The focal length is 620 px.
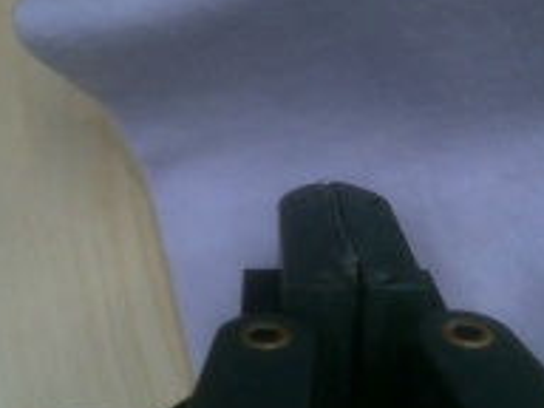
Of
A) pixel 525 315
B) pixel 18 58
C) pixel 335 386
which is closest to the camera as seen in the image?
pixel 335 386

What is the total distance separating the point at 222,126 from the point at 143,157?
0.064 ft

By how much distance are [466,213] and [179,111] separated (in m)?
0.060

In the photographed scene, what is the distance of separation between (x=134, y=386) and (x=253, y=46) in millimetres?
66

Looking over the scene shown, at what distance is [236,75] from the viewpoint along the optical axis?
119mm

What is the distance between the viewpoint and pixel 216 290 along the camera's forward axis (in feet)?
0.382

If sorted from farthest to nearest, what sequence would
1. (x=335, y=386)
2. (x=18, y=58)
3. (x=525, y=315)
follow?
(x=18, y=58) > (x=525, y=315) > (x=335, y=386)

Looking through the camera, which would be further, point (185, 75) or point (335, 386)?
point (185, 75)

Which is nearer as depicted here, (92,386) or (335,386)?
(335,386)

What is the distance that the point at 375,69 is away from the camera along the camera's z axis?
0.119 m

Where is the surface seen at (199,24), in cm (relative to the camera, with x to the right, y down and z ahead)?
(-1.3, -3.3, 11.2)

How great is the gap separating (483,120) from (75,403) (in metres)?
0.093

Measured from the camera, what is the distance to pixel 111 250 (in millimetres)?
121

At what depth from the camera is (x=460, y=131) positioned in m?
0.121

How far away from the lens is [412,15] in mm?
112

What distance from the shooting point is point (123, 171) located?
0.126 metres

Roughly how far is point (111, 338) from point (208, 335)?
0.018 meters

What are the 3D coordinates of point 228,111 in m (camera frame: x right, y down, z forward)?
(-0.008, -0.018, 0.118)

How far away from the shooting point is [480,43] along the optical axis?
0.376 ft

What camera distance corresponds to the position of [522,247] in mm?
117

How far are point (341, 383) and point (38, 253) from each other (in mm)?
76

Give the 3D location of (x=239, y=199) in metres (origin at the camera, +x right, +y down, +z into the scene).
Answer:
(-0.006, -0.001, 0.115)

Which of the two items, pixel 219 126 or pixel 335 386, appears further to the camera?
pixel 219 126
